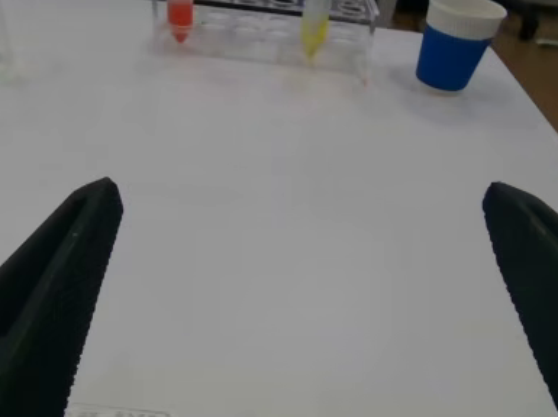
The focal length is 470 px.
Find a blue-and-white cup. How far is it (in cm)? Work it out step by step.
Position in the image: (465, 16)
Edges: (424, 36), (486, 47)
Apparent span = sqrt((486 - 424)**2 + (47 - 36)**2) = 63 px
Real span ~ 6.4 cm
Distance from the camera = focal length * real span / apparent span = 470 * 6.4 / 63 = 47.7 cm
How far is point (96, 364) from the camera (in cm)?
24.9
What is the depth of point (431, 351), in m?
0.275
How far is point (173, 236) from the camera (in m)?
0.323
